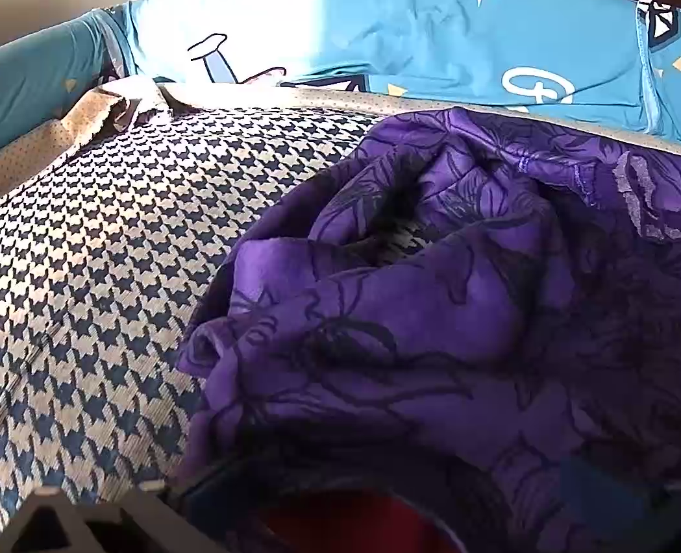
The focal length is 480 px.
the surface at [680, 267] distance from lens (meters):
0.26
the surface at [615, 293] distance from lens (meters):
0.25
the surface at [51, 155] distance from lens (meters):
0.49
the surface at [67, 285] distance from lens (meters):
0.29
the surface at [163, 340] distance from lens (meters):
0.25
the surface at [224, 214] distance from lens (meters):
0.36
